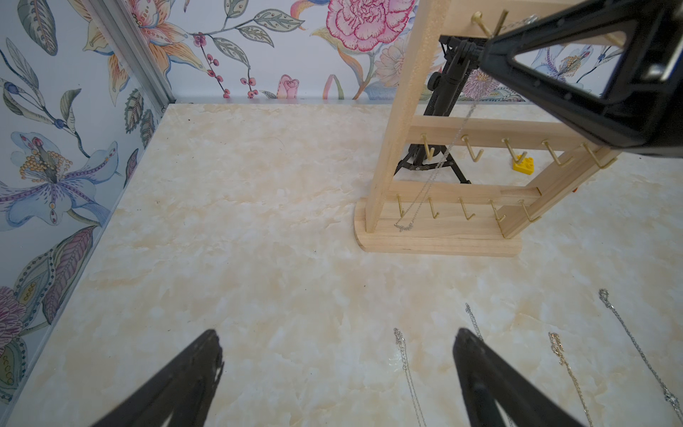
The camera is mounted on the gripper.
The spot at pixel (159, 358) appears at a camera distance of 27 centimeters.
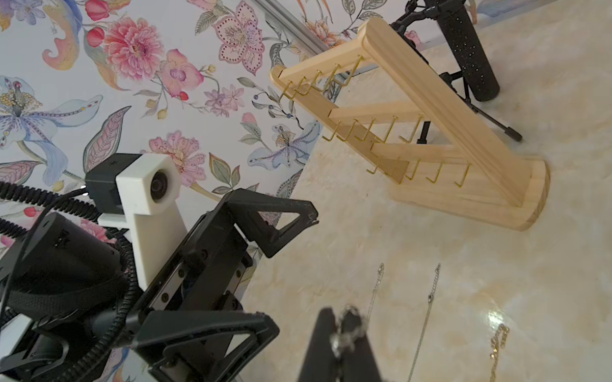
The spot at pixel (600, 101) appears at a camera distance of 36 centimeters.
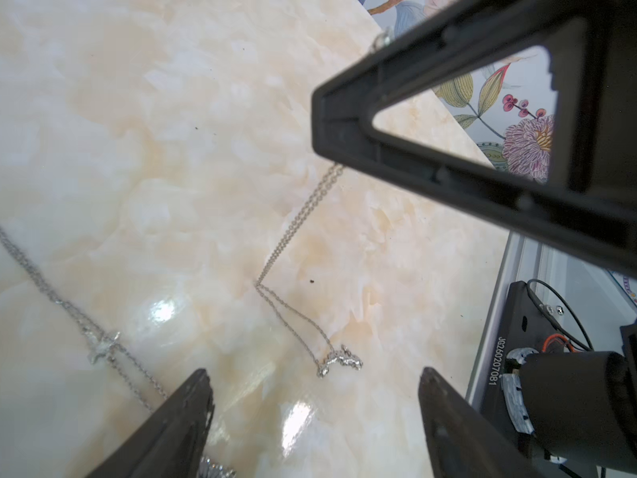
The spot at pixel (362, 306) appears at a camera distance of 18 centimeters.
